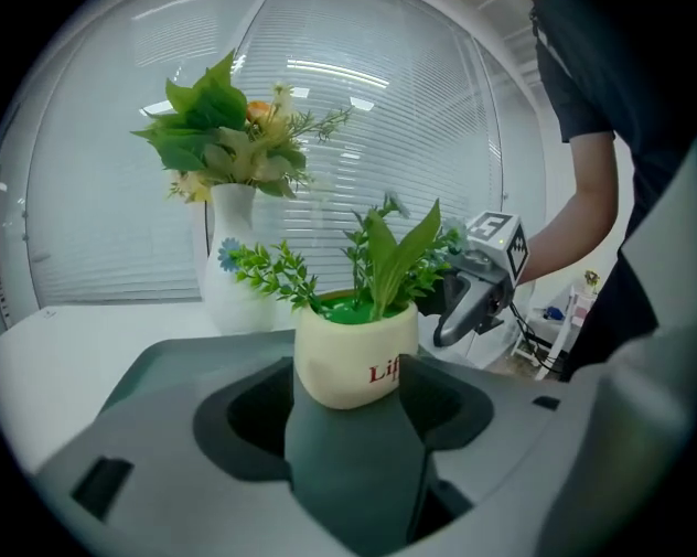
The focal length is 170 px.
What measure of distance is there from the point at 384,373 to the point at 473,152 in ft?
2.59

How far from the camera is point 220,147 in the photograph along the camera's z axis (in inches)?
4.42

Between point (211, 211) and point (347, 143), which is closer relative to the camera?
point (211, 211)

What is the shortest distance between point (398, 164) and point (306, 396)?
51.3 centimetres

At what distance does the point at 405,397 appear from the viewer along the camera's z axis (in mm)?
78

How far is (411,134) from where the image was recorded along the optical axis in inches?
14.52

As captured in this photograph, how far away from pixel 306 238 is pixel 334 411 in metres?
0.34

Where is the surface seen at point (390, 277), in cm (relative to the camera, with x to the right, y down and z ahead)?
(3.2, -0.1, 12.4)

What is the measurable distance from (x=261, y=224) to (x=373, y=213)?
0.989ft

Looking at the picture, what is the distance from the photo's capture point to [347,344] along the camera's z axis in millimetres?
106

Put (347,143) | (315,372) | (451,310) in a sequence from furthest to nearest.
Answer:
(347,143), (451,310), (315,372)

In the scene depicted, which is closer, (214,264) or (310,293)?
(310,293)

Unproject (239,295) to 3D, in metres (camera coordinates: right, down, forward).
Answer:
(-0.124, 0.019, 0.168)

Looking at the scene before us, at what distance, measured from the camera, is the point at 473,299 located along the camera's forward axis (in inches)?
5.24

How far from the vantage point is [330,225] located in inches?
14.99

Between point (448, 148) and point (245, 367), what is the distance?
69.6 centimetres

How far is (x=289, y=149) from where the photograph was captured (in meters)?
0.16

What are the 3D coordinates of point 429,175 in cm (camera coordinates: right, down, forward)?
(24.2, -30.7, 42.1)

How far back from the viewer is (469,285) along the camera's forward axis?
0.15m

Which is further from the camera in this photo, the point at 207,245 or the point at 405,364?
the point at 207,245

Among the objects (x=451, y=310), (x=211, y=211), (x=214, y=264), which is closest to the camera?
(x=451, y=310)

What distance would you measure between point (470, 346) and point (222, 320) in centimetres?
107.2

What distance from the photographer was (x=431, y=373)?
62 millimetres
